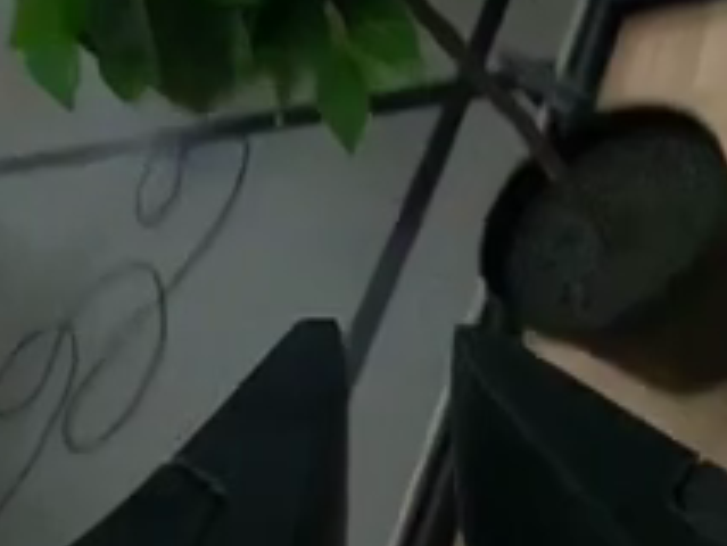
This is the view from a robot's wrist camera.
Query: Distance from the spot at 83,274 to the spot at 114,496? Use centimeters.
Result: I'd say 87.7 centimeters.
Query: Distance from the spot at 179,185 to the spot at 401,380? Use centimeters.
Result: I'd say 123.5 centimeters.
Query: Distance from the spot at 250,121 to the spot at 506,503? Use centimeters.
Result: I'd say 303.4 centimeters.
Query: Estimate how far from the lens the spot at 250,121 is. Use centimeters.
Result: Looks like 307.1 centimeters.
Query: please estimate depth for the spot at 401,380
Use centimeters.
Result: 212.4 centimeters.
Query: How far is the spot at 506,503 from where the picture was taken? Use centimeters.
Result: 8.8 centimeters from the camera.
